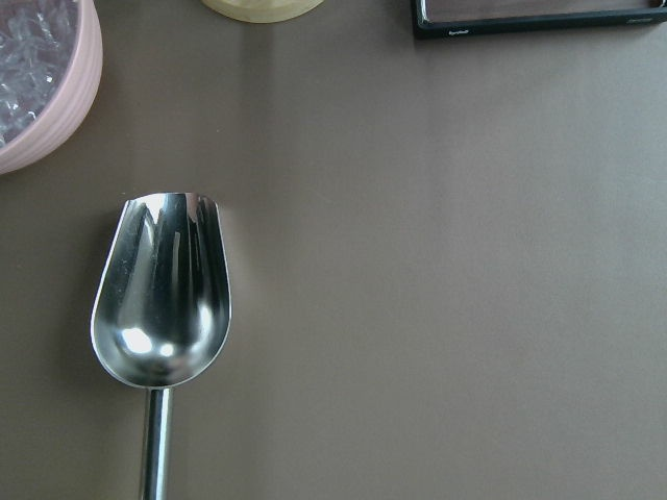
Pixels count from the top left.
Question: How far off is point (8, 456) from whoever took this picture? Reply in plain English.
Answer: The distance from the camera to point (8, 456) is 37 cm.

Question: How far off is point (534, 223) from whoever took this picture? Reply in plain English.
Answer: The distance from the camera to point (534, 223) is 39 cm.

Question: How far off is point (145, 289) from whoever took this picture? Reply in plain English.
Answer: The distance from the camera to point (145, 289) is 36 cm.

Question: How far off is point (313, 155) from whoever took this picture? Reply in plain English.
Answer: The distance from the camera to point (313, 155) is 39 cm.

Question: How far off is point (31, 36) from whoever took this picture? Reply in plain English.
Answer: The distance from the camera to point (31, 36) is 35 cm.

